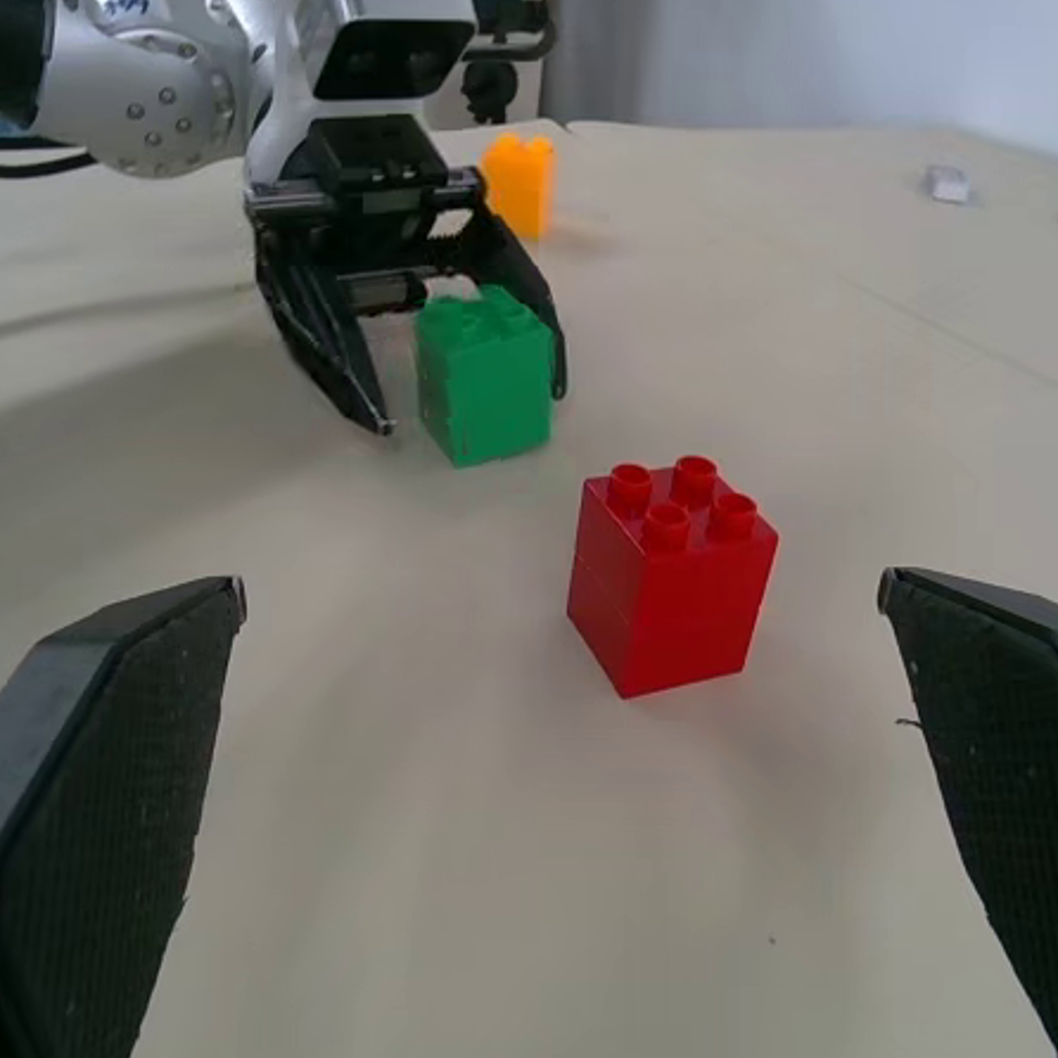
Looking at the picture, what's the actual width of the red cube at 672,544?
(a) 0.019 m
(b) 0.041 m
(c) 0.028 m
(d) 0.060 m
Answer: (b)
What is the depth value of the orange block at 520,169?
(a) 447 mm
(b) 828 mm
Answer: (a)
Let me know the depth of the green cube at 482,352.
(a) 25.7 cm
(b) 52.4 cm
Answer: (a)
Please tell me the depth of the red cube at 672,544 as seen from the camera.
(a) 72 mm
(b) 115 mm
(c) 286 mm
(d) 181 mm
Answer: (d)
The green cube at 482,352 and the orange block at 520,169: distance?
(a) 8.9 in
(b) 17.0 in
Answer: (a)
